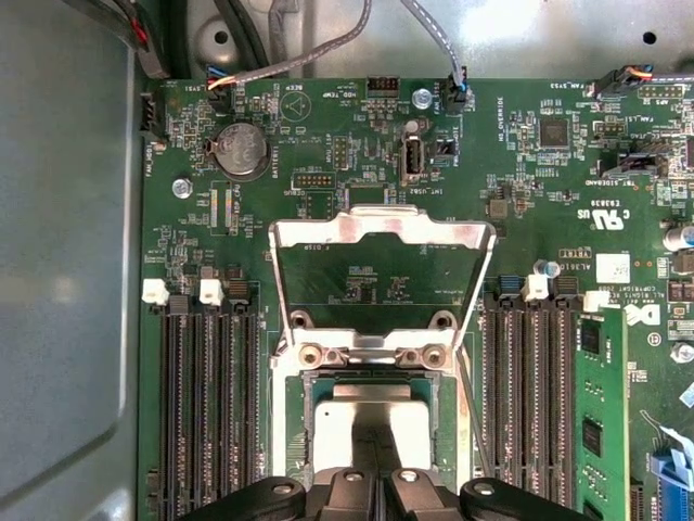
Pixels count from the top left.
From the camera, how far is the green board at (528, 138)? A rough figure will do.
About 168 mm
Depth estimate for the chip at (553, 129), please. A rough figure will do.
About 168 mm
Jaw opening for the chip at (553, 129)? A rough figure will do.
About 11 mm
